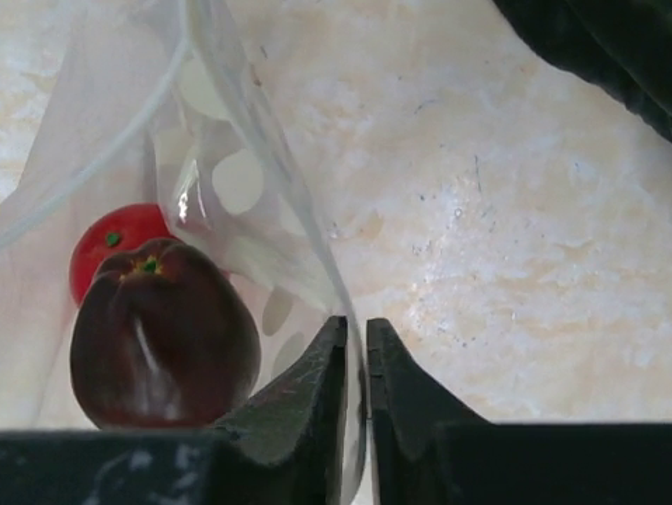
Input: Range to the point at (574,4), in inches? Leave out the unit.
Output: 11.2
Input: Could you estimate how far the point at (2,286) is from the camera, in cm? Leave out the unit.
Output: 36.1
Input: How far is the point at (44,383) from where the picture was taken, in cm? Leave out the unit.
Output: 37.2
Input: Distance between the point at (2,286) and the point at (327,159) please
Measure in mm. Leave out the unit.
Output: 222
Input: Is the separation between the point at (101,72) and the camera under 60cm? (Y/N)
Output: Y
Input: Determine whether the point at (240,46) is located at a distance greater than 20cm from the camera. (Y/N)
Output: Y
